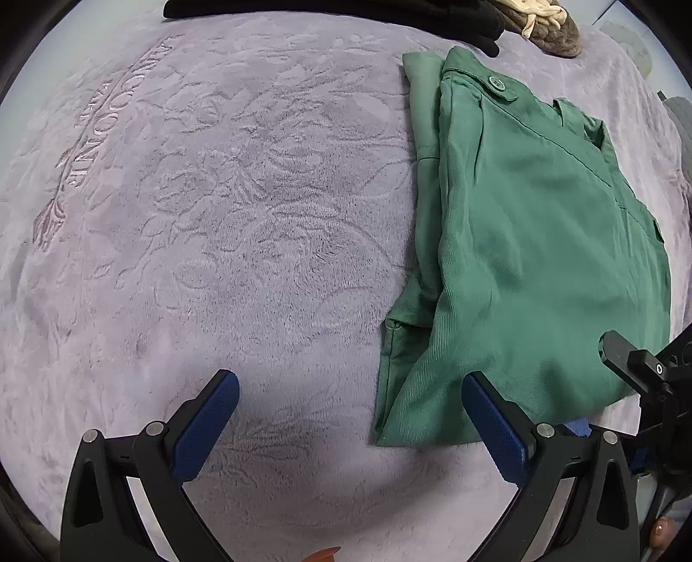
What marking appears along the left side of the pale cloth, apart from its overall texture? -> Embossed lettering
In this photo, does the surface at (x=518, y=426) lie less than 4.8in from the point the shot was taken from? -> yes
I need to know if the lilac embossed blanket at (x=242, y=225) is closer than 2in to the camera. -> no
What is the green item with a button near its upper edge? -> It is a folded green garment.
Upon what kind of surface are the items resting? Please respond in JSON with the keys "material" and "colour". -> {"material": "soft fabric", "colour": "pale lilac"}
